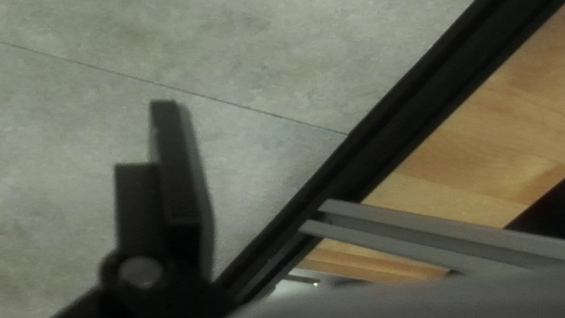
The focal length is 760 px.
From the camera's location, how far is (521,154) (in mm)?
452

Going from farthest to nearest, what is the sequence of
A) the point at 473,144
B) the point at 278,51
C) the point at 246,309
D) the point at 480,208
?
1. the point at 480,208
2. the point at 473,144
3. the point at 278,51
4. the point at 246,309

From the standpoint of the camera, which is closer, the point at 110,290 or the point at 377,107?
the point at 110,290

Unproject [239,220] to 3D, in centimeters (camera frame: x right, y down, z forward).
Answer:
(-2.4, 3.4, 42.8)

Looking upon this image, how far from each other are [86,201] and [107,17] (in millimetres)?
119

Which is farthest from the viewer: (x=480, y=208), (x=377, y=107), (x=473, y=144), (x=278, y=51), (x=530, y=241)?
(x=480, y=208)

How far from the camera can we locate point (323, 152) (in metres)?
0.401

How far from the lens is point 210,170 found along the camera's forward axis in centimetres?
39.0

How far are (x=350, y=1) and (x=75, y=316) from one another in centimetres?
24.8

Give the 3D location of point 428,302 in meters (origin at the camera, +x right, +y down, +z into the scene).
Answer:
(0.015, 0.015, 0.086)

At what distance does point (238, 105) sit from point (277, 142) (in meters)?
0.036

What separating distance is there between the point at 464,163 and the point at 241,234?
0.419ft

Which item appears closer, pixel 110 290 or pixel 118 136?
pixel 110 290

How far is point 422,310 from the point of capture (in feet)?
0.280

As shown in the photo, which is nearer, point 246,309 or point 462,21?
point 246,309

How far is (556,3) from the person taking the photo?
33.6 cm

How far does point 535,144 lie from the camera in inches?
17.63

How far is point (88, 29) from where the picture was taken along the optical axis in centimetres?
30.2

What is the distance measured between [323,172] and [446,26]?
0.325 feet

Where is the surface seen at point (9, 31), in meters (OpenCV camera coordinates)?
(-0.110, -0.052, 0.291)

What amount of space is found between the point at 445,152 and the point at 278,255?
105 millimetres

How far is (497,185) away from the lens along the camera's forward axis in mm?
470

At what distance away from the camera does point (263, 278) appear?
1.492 feet
